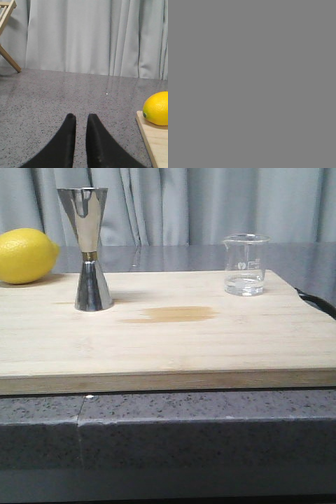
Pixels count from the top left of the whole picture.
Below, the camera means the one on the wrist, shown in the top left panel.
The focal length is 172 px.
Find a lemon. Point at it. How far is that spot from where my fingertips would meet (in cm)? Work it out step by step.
Where the fingertips would meet: at (81, 126), depth ≈ 11.6 cm
Lemon: at (164, 108), depth ≈ 33.4 cm
Ahead = object depth - fingertip depth = 33.4 - 11.6 = 21.8 cm
Right of the fingertips ≈ 15.8 cm
Down from the fingertips ≈ 2.7 cm
Distance = √(ahead² + right² + down²) = √(21.8² + 15.8² + 2.7²) = 27.1 cm
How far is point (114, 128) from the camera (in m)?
0.37
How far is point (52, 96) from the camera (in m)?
0.51
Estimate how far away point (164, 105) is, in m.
0.34
